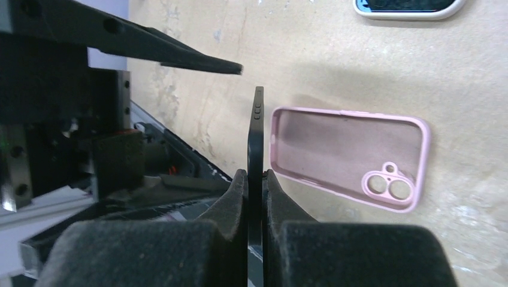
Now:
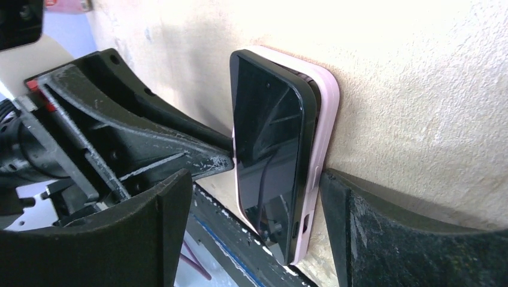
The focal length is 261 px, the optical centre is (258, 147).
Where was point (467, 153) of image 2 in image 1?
[472, 158]
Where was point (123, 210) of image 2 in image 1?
on the gripper
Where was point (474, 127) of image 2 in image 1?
[479, 144]
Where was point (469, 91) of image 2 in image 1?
[481, 124]
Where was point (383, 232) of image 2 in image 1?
on the gripper
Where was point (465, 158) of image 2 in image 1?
[471, 160]
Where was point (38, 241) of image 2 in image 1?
on the gripper
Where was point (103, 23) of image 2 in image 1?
[153, 11]
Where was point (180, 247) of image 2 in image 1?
on the gripper
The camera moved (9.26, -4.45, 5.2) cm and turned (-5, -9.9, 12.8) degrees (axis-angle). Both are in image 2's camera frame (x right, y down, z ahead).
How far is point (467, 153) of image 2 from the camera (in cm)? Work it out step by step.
Match in image 1: (472, 158)
Lens distortion: small
With the camera's turn undone = (472, 158) rotated by (5, 9.9, -12.8) degrees = (557, 73)
Parallax in x = 557 - 467 = 90 px
Pixels from centre = 557 - 258 = 299 px
Depth = (focal length · move right - pixels from centre · move ahead) / parallax = (261 · 9.26 - 299 · 5.2) / 90 = (2416.86 - 1554.8) / 90 = 862.06 / 90 = 9.6 cm
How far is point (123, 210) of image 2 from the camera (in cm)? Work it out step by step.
Match in image 1: it moves with the camera, so can't triangulate
Estimated depth ≈ 8.7 cm
